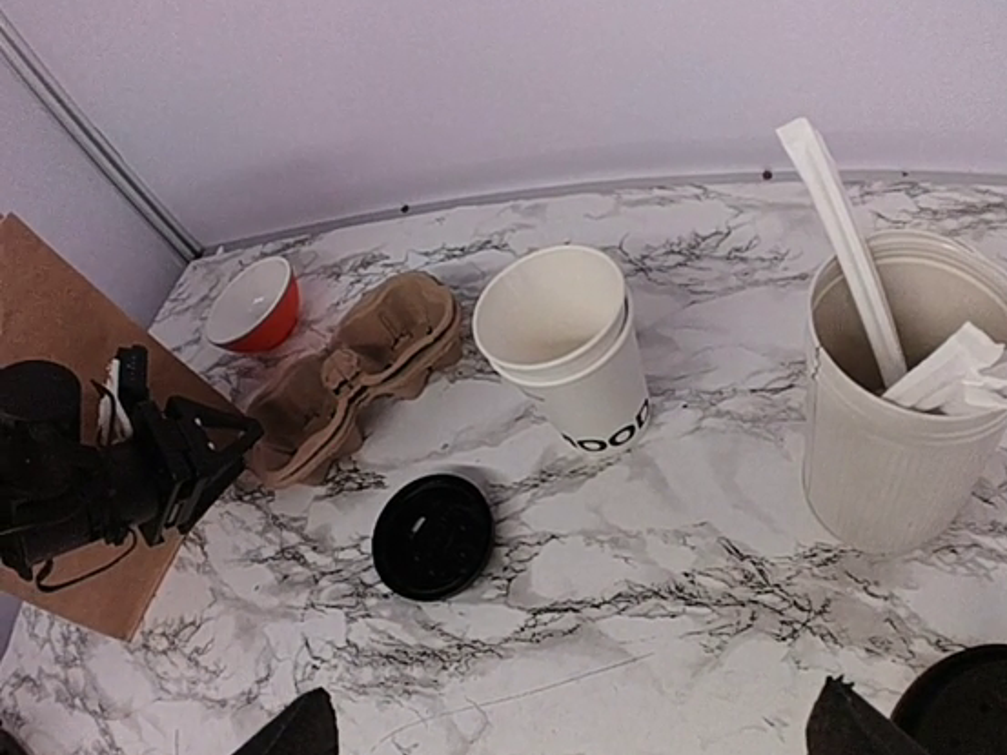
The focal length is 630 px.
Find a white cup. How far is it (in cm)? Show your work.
Position in the image: (556, 313)
Edges: (507, 269), (649, 411)
Size in the image = √((649 - 507)² + (411 - 269)²) = 201 px
Actual size ≈ 12.8 cm
Distance from the camera = focal length × actual size / size in the image = 630 × 12.8 / 201 = 40.1 cm
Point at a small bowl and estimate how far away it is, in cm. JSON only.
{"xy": [252, 319], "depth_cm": 61.8}
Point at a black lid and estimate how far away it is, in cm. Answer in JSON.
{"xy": [434, 528], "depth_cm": 42.9}
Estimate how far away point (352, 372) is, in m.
0.467
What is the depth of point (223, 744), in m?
0.390
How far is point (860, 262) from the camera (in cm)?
25.8
